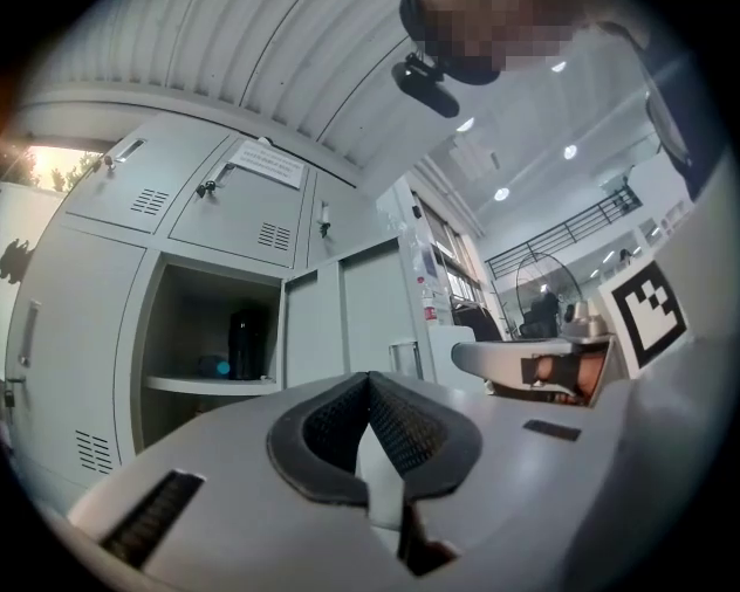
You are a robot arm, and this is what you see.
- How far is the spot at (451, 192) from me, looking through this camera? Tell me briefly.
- Estimated at 401.7 centimeters.
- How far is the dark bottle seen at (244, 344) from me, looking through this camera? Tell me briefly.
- Estimated at 41.4 centimeters.
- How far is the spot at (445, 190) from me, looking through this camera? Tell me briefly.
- Estimated at 395.1 centimeters.
